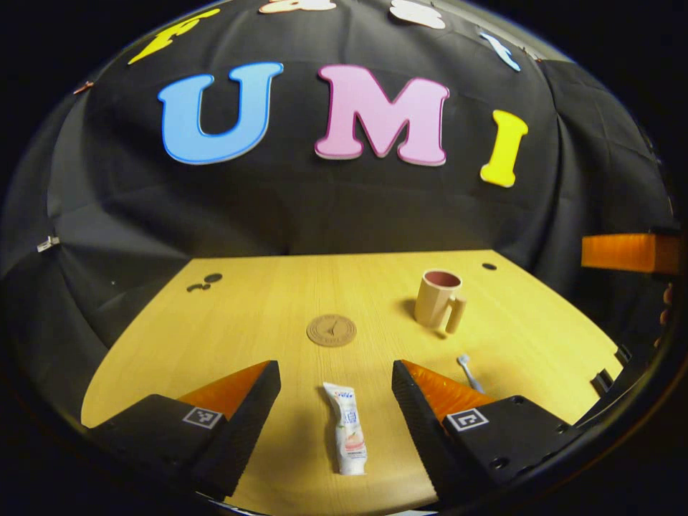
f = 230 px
camera depth of point x=181, y=277 = 502 mm
which nearer point x=475, y=414 or point x=360, y=421 = Point x=475, y=414
depth at point x=314, y=92 = 403 mm
real distance point x=360, y=421 to point x=490, y=327 = 333 mm
point x=490, y=327 observed depth = 380 mm
point x=448, y=325 range from camera = 350 mm
3D distance between point x=314, y=92 and point x=181, y=277 = 629 mm
